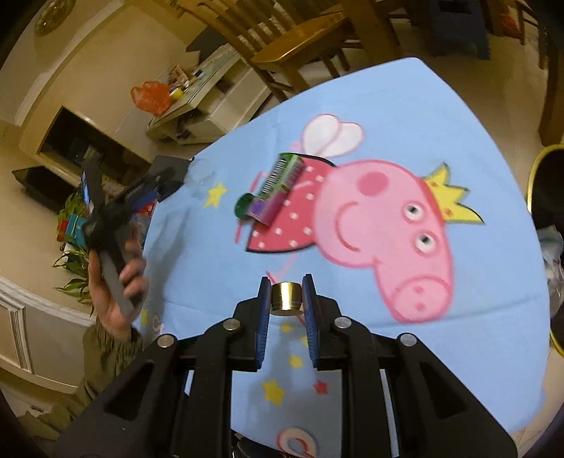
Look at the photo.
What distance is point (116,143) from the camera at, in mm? ~2288 mm
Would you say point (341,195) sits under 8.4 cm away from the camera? no
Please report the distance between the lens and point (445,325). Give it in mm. ~104 mm
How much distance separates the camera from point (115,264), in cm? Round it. ~20 cm
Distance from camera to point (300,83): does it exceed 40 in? no
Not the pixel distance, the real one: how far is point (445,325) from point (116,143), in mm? ~3619 mm
